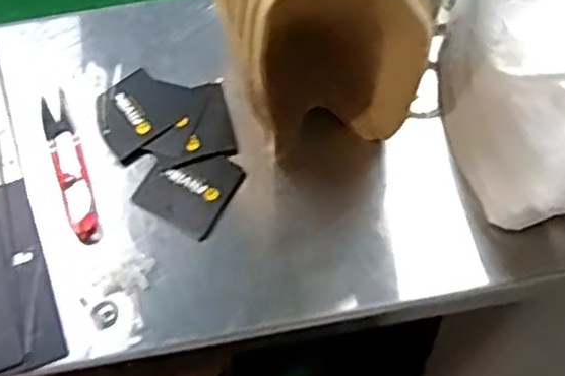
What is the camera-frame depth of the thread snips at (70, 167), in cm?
47.3
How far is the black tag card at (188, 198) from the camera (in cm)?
46.8
